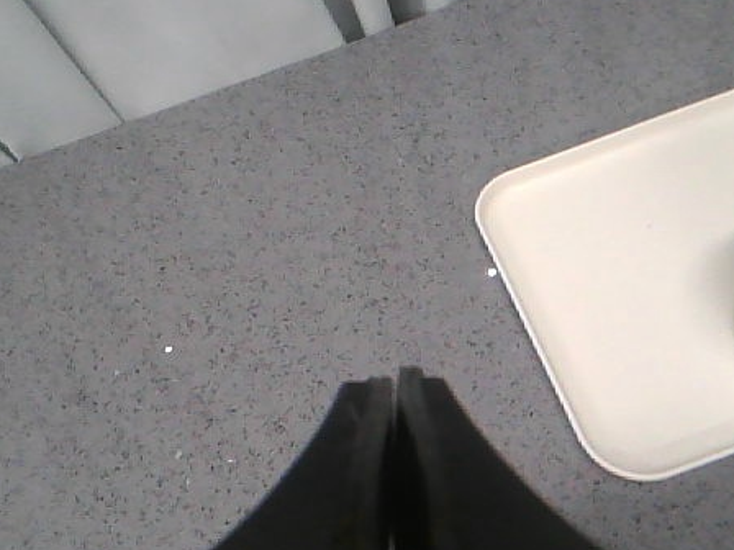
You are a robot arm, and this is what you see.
Relative to the camera, the point at (54, 151) is deeper than the point at (280, 297) by 0.125 m.
The distance from the camera to the point at (277, 388) is 0.493 m.
Seen from the camera, the point at (402, 480) lies at a depth of 0.107 m.
